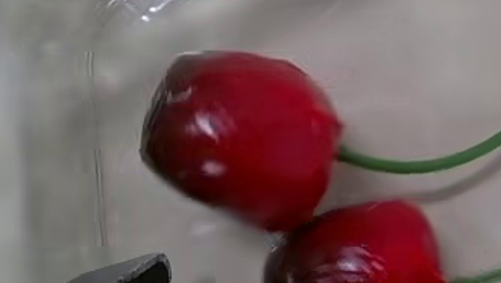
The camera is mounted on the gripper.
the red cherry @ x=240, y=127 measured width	3.0 centimeters.
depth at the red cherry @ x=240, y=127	8.9 centimeters.
